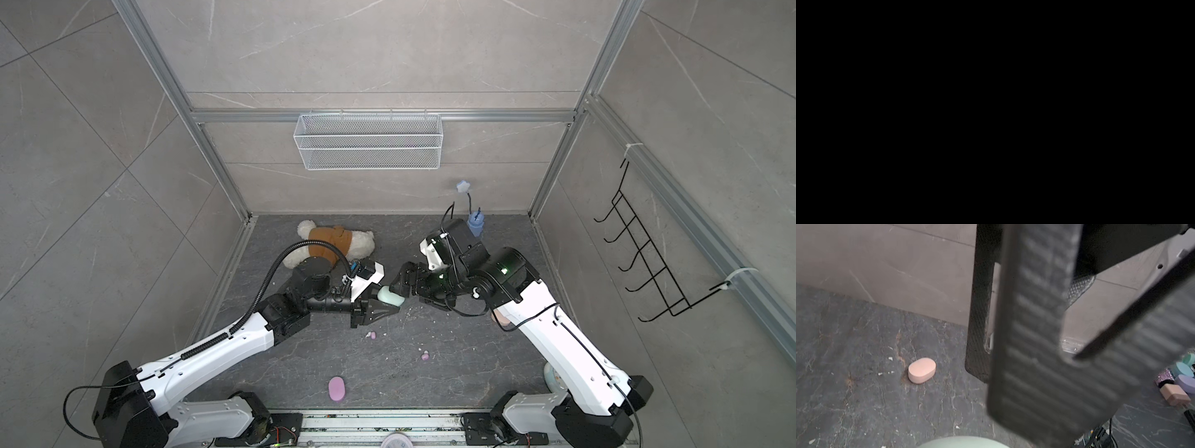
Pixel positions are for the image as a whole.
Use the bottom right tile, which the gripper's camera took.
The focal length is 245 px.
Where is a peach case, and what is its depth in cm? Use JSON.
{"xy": [921, 370], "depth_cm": 48.6}
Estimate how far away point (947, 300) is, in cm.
69.8
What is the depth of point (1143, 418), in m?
0.543
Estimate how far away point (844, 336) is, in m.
0.550
